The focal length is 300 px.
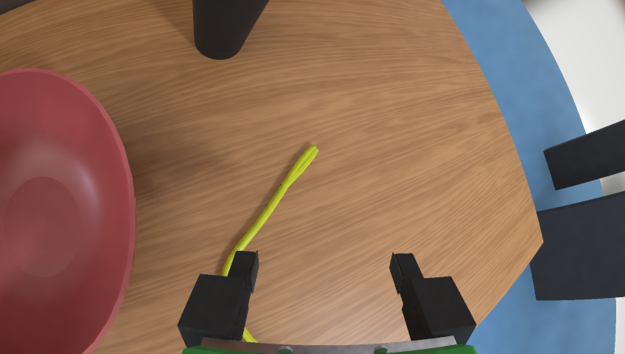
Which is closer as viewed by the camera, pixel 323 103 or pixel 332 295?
pixel 332 295

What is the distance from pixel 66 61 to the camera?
7.51 inches

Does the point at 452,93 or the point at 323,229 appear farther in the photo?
the point at 452,93

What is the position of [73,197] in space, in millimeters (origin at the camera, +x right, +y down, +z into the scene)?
(-180, 15, 173)

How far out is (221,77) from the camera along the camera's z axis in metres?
0.250

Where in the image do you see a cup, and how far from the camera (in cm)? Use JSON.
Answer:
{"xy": [224, 25], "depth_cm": 20.1}

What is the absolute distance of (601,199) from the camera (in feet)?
3.210

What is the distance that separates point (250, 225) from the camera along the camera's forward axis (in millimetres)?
231

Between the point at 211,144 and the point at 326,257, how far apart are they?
136 mm

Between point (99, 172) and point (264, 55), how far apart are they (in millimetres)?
185

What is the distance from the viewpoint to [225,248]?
218mm

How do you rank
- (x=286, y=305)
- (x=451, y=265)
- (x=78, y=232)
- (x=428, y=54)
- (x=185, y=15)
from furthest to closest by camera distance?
(x=428, y=54) → (x=451, y=265) → (x=185, y=15) → (x=286, y=305) → (x=78, y=232)

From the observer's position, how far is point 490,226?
35.4 centimetres

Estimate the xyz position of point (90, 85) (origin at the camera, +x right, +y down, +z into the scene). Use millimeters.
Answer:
(-191, -78, 198)

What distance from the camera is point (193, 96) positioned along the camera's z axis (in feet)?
0.772

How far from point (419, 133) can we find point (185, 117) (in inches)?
10.01

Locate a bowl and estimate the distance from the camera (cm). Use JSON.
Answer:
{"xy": [60, 215], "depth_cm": 16.6}

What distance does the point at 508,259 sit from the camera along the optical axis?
358mm

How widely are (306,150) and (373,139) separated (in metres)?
0.080
